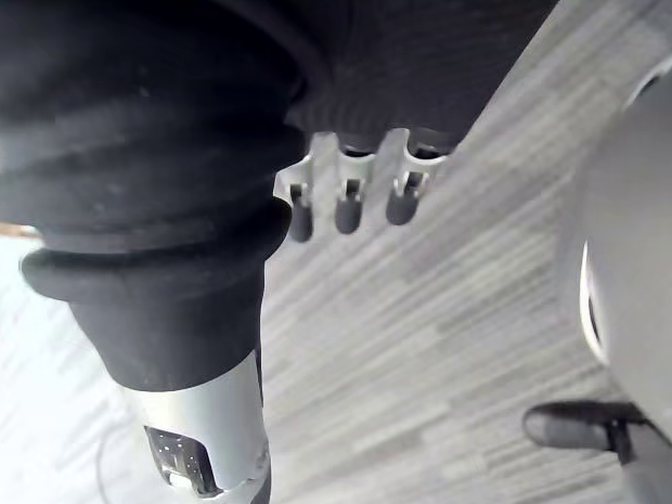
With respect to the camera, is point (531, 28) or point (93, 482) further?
point (93, 482)

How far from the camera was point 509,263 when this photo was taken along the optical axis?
1.836ft

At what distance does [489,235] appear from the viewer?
0.58m

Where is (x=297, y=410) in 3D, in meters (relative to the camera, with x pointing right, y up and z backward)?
(-0.087, -0.356, -0.722)

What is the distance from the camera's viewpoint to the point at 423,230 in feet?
2.04

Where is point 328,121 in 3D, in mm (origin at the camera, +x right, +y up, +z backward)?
(-2, 32, -82)

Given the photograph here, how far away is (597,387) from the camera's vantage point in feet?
1.63

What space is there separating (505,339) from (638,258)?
454 mm

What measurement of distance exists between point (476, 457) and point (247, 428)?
0.63 m

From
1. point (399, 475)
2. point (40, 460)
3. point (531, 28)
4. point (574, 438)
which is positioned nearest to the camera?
point (531, 28)

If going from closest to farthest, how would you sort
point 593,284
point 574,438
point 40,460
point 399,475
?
point 593,284 → point 574,438 → point 399,475 → point 40,460

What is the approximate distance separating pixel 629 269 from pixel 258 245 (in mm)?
174

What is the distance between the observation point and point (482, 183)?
1.921 ft

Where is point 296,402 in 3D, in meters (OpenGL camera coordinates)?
(-0.089, -0.339, -0.724)

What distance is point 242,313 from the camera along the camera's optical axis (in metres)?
0.07

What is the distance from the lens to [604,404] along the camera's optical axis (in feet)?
1.60

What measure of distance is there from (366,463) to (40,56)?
75.6 cm

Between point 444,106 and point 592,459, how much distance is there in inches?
25.43

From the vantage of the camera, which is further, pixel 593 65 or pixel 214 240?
pixel 593 65

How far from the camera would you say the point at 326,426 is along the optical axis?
0.69 m

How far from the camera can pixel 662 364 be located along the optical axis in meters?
0.14

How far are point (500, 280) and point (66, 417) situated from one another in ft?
5.07

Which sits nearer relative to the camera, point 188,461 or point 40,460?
point 188,461
